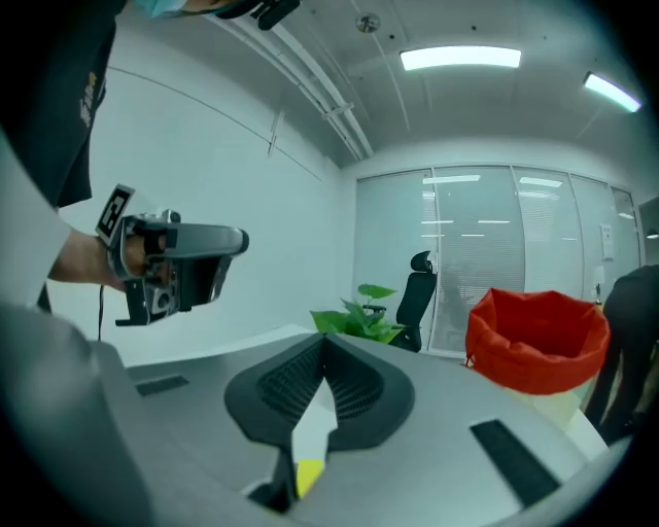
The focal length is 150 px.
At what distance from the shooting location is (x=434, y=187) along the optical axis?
5.418ft

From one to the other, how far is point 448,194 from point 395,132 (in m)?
1.31

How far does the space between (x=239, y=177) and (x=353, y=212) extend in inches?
62.53

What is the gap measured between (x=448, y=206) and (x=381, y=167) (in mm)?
1095

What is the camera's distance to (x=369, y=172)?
2.14 metres

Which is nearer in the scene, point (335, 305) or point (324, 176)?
point (324, 176)

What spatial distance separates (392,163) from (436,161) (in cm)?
60.8

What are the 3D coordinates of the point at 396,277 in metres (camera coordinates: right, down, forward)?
(0.879, 0.245, 1.869)

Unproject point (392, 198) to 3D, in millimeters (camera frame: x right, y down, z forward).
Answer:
(885, -820, 1949)

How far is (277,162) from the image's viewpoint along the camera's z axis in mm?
1350

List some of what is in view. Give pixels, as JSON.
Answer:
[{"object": "yellow block", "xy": [309, 478]}]

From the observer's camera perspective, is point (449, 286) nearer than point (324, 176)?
Yes

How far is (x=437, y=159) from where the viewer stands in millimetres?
1625

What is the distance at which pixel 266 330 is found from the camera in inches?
49.52

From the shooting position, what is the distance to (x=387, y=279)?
1.93 m

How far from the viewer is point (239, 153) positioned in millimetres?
1023

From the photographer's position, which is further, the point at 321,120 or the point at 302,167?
the point at 321,120

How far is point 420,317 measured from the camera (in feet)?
3.36
